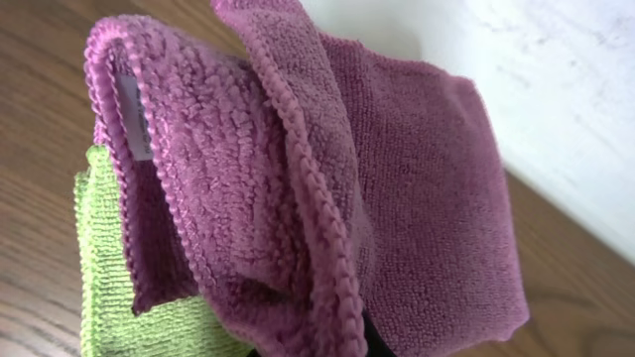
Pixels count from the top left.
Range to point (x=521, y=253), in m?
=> 0.310
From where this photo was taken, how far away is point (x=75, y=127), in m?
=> 0.205
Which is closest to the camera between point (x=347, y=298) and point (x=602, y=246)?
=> point (x=347, y=298)
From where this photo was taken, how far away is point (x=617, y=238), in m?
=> 0.361
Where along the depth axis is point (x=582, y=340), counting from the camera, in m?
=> 0.318
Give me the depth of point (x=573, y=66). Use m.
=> 0.243
